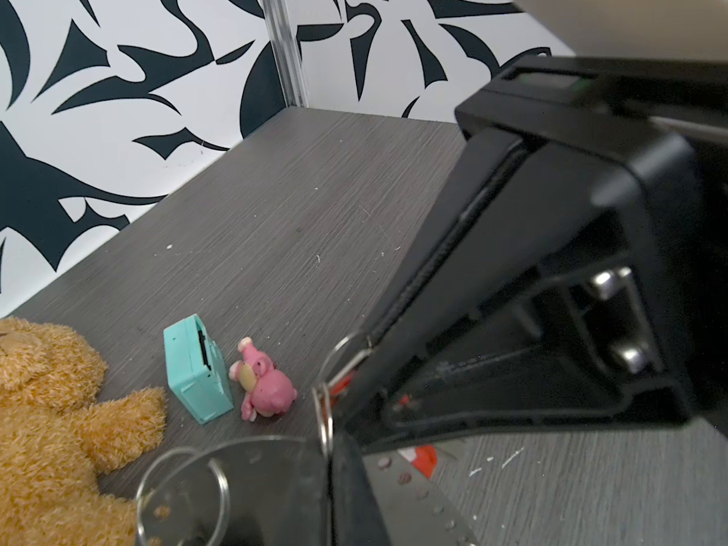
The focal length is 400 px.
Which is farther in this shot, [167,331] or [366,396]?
[167,331]

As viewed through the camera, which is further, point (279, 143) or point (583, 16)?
point (279, 143)

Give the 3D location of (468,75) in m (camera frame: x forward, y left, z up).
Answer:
(0.636, -0.165, 0.298)

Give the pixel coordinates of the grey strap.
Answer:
[430,527]

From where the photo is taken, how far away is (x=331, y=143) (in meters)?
0.646

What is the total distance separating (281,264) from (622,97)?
396 millimetres

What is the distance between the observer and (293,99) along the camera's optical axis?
814mm

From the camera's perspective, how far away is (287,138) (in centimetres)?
68.1

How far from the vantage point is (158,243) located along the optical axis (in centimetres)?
51.9

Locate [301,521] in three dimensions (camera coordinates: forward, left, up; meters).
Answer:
(0.070, 0.011, -0.039)

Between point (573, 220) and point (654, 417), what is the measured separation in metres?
0.055

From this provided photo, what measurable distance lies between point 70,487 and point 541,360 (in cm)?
29.9

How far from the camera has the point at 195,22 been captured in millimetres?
599

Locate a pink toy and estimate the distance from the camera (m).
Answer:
[265,387], 0.311 m

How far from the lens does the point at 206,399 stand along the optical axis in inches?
12.33

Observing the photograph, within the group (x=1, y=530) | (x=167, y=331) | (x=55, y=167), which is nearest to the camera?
(x=1, y=530)

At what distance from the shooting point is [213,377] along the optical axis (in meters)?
0.311

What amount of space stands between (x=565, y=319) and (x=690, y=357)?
0.022 m

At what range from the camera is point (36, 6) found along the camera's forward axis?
42.3 cm
